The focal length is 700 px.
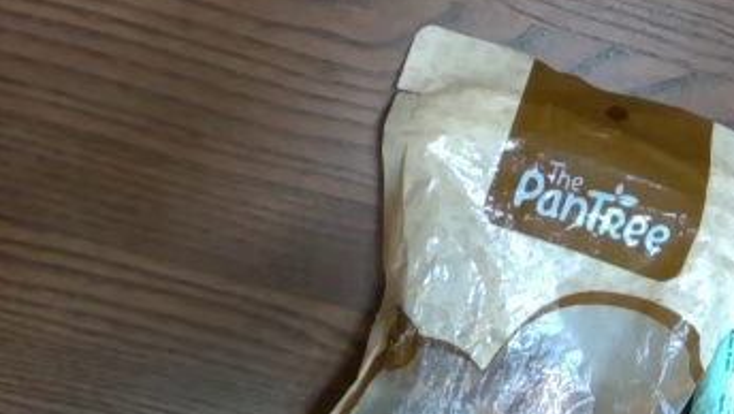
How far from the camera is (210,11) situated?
0.255 meters

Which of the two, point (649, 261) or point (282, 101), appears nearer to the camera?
point (649, 261)

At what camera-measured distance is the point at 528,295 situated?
23.6 cm

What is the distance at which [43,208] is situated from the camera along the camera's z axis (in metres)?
0.259

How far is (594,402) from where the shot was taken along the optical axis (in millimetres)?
235

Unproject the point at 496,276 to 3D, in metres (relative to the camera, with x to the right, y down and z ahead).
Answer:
(0.044, 0.024, 0.236)

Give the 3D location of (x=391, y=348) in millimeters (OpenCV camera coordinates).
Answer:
(9, 50, 242)

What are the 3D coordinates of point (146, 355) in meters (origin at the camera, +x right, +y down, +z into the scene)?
(-0.085, 0.057, 0.265)

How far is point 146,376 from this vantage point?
266 mm

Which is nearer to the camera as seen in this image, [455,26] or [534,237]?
[534,237]

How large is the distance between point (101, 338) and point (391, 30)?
16.0 cm

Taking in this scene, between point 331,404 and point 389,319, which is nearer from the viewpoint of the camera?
point 389,319

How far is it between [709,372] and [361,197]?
0.146 metres

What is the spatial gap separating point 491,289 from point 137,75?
14.8 centimetres

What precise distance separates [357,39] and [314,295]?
0.097 metres

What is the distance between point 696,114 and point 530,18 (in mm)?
74

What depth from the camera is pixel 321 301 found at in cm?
26.6

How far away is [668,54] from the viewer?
26.3 centimetres

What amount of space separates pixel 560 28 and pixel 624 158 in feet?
0.192

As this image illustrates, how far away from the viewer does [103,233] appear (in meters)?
0.261

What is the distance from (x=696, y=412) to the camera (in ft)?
0.848
